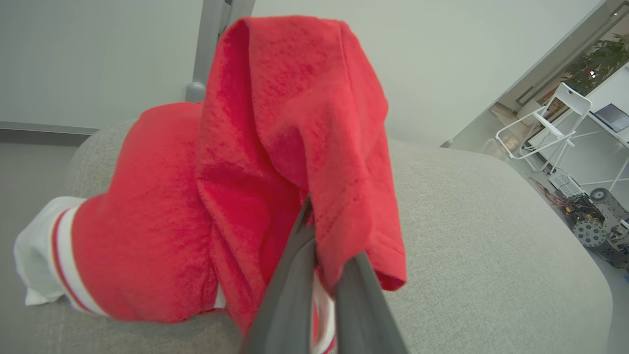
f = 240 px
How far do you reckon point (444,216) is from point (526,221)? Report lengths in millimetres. 312 mm
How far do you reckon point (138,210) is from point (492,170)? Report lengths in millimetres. 791 mm
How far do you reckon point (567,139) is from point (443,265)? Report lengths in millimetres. 3407 mm
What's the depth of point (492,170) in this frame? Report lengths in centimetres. 65.4 cm
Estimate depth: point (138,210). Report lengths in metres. 0.114 m
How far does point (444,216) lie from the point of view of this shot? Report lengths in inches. 14.6 in
